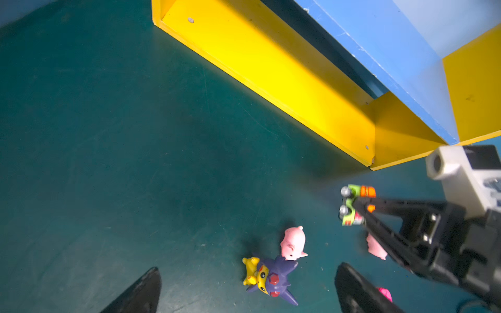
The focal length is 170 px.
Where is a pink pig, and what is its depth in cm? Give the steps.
Location: (293, 242)
Endpoints: (280, 245), (305, 242)
Span in pixels = sqrt((305 - 280)**2 + (245 - 242)**2) = 25 px
Actual span ~ 3.4 cm
Depth = focal length * actual span / span in pixels = 170 * 3.4 / 25 = 23.1 cm
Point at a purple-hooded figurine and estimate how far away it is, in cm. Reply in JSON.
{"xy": [274, 271], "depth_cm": 19.3}
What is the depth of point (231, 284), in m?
0.220
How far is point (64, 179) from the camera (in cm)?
17.5
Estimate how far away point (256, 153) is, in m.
0.278
